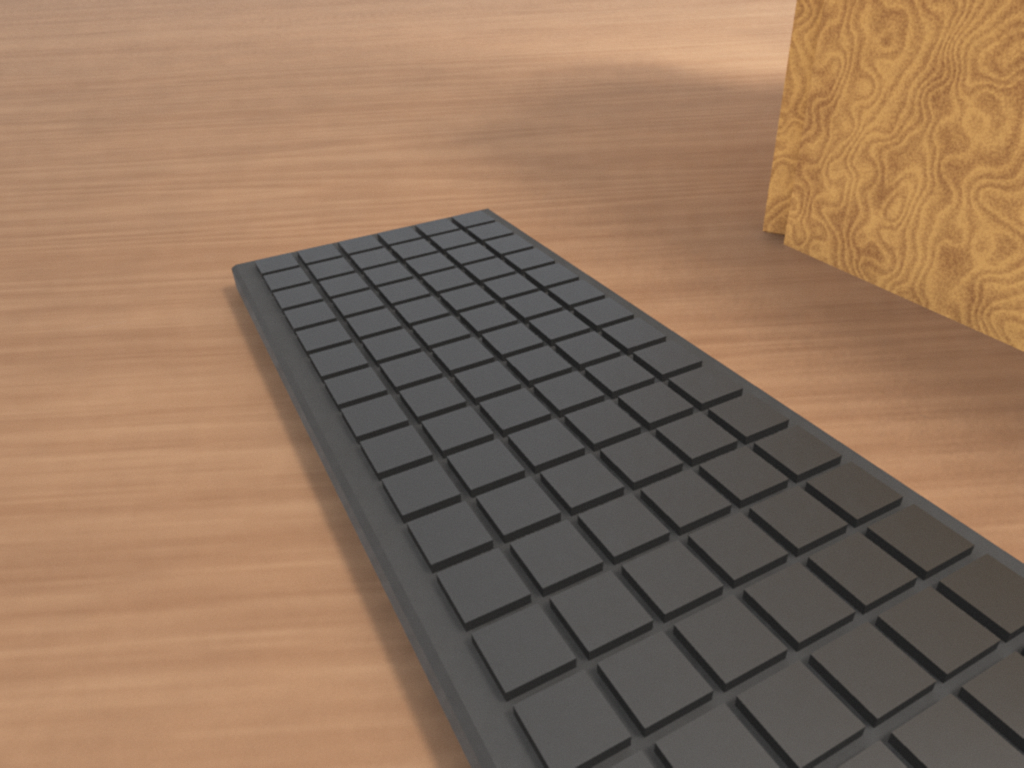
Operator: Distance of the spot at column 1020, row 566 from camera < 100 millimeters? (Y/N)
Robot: N
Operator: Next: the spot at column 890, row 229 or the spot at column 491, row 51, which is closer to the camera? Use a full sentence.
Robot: In the comparison between the spot at column 890, row 229 and the spot at column 491, row 51, the closer to the camera is the spot at column 890, row 229.
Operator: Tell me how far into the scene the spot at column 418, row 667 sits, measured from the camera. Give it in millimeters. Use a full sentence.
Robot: Along the camera's viewing axis, the spot at column 418, row 667 is 168 millimeters out.
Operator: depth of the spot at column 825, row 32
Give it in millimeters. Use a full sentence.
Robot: The estimated depth of the spot at column 825, row 32 from the camera is 304 millimeters.
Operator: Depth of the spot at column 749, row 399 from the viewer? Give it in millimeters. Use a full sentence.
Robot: As far as I can tell, the spot at column 749, row 399 is 221 millimeters from the camera.
